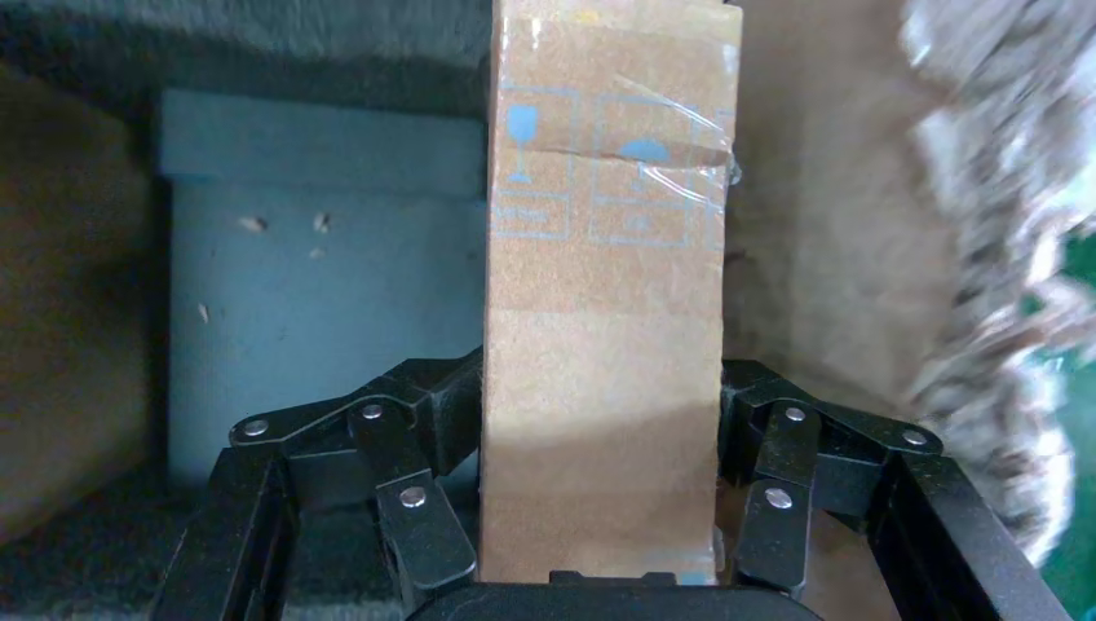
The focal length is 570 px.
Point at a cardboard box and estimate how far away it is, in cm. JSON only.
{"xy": [614, 83], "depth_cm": 11.5}
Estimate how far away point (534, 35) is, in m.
0.113
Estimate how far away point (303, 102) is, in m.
0.277
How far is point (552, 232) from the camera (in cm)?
11.6
